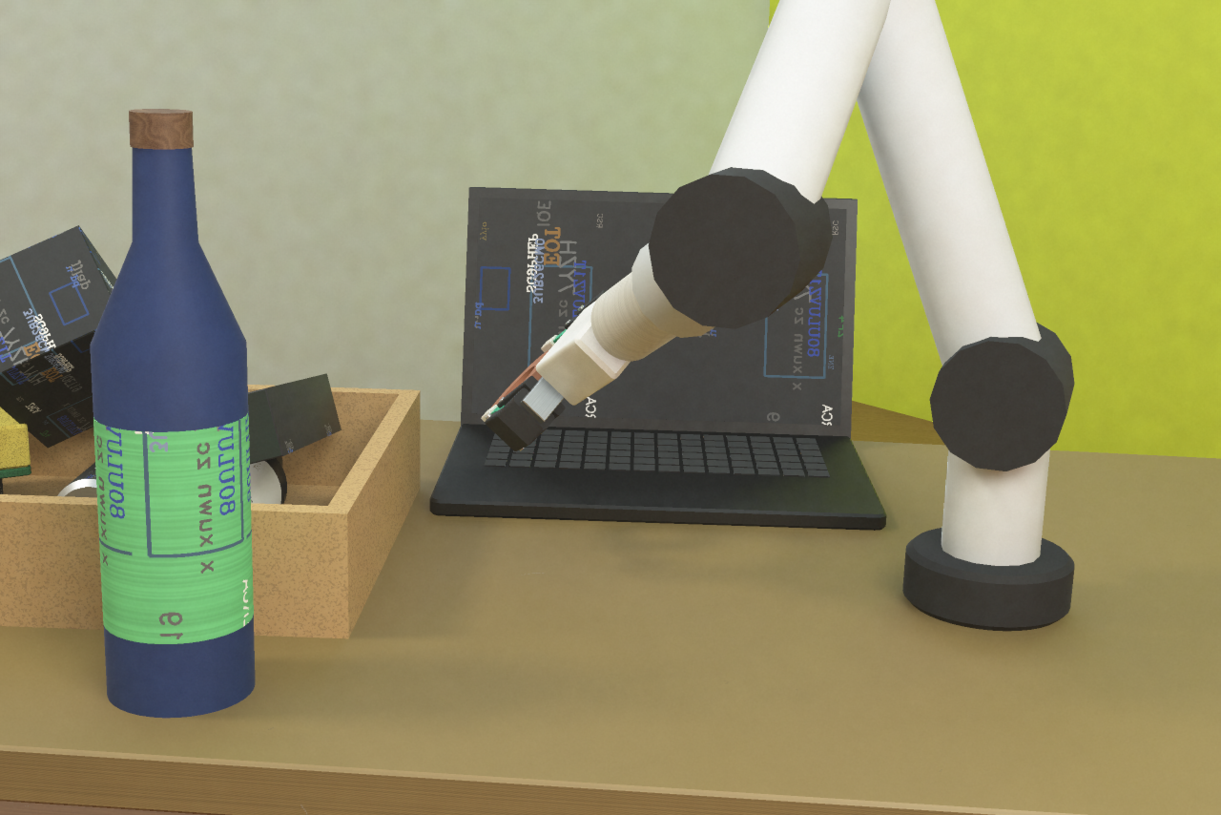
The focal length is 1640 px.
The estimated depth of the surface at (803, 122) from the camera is 34.0 in.
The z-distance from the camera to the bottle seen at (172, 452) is 31.5 in.
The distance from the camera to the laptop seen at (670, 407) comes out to 53.9 in.
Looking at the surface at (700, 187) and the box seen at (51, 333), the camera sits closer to the surface at (700, 187).
